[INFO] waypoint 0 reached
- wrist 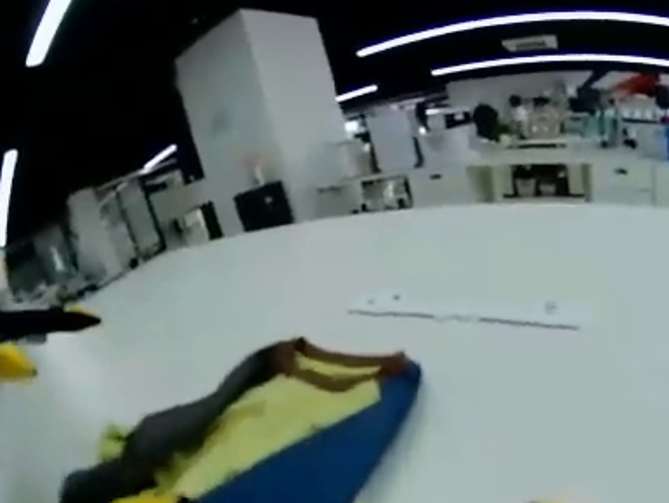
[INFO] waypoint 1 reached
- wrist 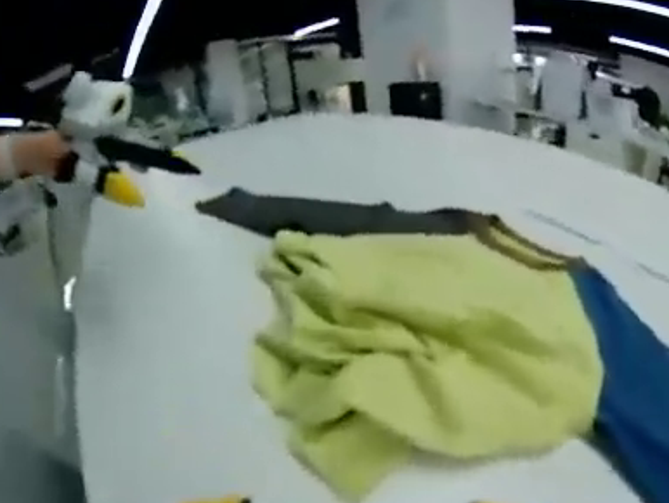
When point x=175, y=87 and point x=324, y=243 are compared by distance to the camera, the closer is point x=324, y=243.
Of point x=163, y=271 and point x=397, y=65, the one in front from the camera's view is point x=163, y=271.
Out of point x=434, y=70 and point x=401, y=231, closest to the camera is point x=401, y=231.
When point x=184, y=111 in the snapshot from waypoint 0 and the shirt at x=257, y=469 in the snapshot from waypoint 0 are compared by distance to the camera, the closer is the shirt at x=257, y=469 in the snapshot from waypoint 0.
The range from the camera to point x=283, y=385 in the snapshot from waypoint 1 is 23 centimeters.
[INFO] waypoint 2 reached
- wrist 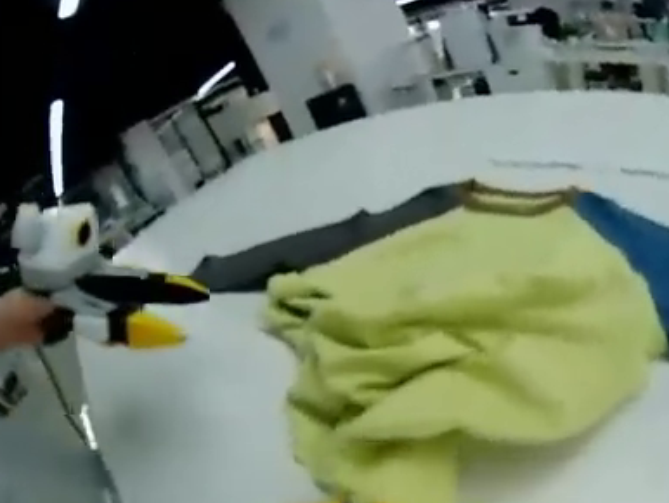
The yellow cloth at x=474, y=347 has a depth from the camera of 19 centimeters.
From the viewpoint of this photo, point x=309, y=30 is 246 centimeters away.
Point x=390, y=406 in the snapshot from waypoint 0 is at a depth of 26 centimeters.
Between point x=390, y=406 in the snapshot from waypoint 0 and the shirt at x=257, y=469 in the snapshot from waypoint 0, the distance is 11 centimeters.
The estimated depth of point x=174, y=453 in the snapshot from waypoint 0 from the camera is 24 centimeters.
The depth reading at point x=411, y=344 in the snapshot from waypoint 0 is 36 centimeters.
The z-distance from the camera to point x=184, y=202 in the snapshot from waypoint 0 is 511 centimeters.
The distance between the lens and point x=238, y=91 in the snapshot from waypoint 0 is 267 centimeters.
